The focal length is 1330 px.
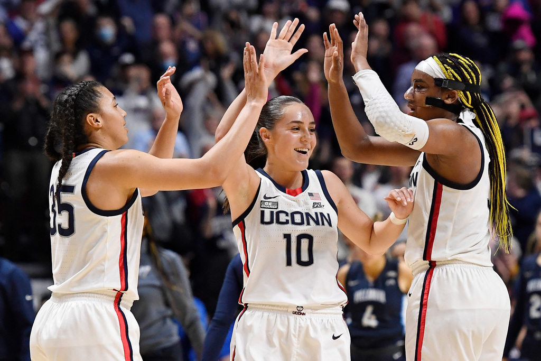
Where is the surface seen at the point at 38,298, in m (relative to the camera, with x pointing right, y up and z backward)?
(-2.84, -1.44, -16.27)

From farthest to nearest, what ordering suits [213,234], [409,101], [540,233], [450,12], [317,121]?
[450,12]
[317,121]
[213,234]
[540,233]
[409,101]

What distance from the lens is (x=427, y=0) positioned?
1133 inches

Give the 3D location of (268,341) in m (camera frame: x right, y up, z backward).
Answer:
(-0.01, -0.91, -7.52)

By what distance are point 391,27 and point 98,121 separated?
66.0ft

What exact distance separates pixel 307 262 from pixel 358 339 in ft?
20.8

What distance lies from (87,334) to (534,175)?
15.0 metres

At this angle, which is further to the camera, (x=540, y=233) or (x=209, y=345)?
(x=540, y=233)

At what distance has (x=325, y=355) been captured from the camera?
24.4ft

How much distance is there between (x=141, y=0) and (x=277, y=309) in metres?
17.0

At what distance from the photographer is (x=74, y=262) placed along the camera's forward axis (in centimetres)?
720

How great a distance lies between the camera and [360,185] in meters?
21.1

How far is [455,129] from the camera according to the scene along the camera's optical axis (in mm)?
7762

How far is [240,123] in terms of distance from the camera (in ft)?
24.0

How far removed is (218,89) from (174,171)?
52.5 ft

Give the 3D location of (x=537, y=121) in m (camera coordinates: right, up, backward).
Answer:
(4.69, 1.04, -23.41)

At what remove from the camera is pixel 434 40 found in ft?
85.0

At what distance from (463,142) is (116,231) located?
6.86 ft

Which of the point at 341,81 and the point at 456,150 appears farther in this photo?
the point at 341,81

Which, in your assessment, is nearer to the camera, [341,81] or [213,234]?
[341,81]

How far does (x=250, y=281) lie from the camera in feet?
25.5

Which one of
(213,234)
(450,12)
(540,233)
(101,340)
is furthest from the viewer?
(450,12)

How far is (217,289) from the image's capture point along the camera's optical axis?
17281 millimetres
